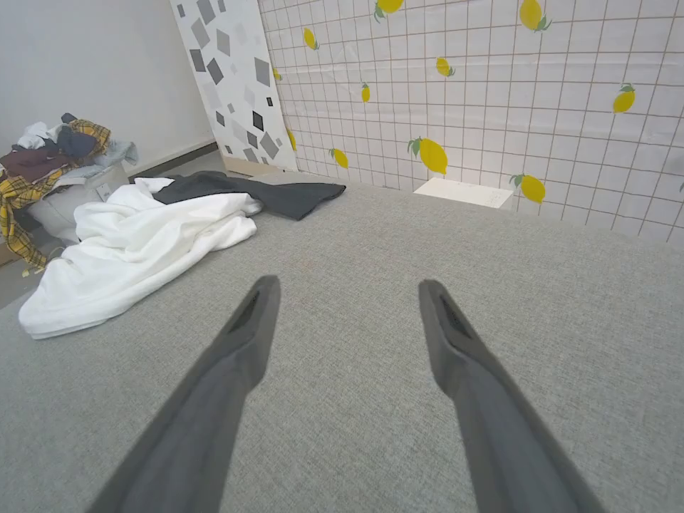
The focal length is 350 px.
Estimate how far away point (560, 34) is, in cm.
62.5
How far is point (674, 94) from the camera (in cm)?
56.3
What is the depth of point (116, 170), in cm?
132.2
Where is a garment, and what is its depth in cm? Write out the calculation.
Position in the image: (143, 250)
Edge pixels: (21, 306), (209, 194)
Size in pixels = sqrt((209 - 21)^2 + (306 - 194)^2) = 219 px
Real size ≈ 20.4 cm
Distance from the camera = focal length * real size / size in pixels = 350 * 20.4 / 219 = 32.6 cm
